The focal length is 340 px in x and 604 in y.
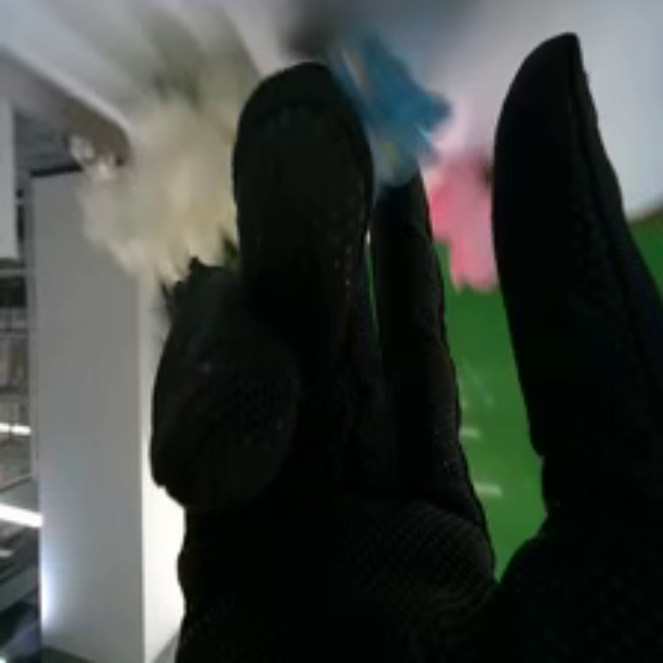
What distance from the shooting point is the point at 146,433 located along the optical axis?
8.382ft

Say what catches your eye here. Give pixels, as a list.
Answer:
- pink flower [463, 220]
- blue flower [392, 105]
